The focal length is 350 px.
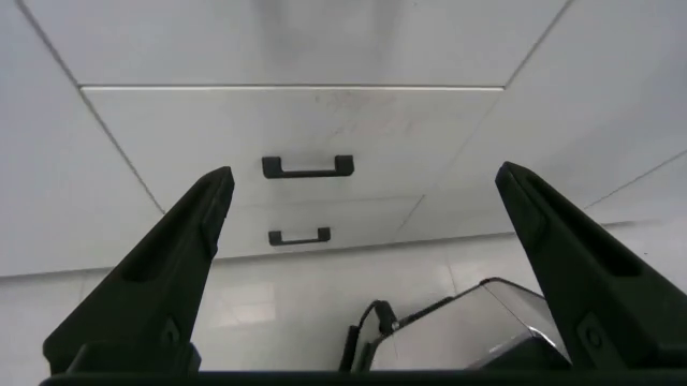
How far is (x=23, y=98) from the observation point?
0.835 feet

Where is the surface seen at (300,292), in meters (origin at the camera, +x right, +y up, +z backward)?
(-0.086, -0.191, -0.719)

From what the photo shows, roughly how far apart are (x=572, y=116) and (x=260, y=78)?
365mm

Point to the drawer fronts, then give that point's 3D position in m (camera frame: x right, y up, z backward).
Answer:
(311, 118), at (-0.028, 0.076, -0.329)

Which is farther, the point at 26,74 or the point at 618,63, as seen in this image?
the point at 618,63

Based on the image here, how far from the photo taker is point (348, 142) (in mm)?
369

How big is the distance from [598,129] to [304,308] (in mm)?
576

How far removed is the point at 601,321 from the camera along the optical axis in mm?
79

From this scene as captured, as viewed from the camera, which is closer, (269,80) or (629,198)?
(269,80)

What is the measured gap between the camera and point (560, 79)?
352 millimetres

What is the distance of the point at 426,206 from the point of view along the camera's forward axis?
544mm

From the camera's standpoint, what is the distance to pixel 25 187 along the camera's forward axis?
33.5 cm

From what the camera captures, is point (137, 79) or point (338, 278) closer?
point (137, 79)

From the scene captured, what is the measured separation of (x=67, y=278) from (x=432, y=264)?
738 mm

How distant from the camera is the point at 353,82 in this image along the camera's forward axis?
300 millimetres

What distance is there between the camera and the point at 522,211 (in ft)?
0.36

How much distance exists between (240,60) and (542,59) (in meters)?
0.27

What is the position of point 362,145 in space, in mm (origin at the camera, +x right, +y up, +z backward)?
(22, 59, -379)
